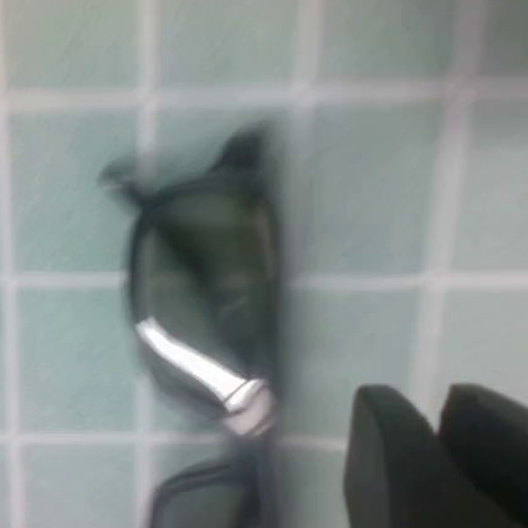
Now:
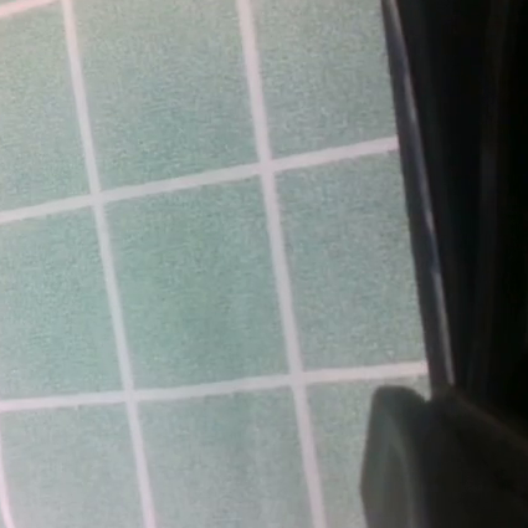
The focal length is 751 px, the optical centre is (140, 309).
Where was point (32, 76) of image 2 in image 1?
out of view
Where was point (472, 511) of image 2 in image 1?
on the gripper
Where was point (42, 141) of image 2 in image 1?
out of view
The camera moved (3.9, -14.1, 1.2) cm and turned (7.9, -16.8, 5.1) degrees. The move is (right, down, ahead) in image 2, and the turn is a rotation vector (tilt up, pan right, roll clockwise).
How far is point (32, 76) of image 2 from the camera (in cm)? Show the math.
Same point in image 1: out of view, so can't triangulate
Estimated depth ≈ 19.0 cm
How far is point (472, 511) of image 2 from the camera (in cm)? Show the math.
Same point in image 1: it moves with the camera, so can't triangulate
Estimated depth ≈ 7.0 cm
